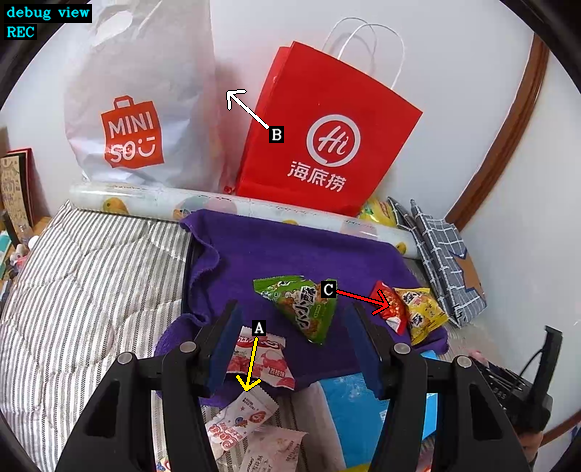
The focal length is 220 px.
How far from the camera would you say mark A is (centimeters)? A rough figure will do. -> 13 cm
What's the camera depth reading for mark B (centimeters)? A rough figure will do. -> 30 cm
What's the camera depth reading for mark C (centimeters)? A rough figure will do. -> 27 cm
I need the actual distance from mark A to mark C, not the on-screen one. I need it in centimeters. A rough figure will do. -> 21 cm
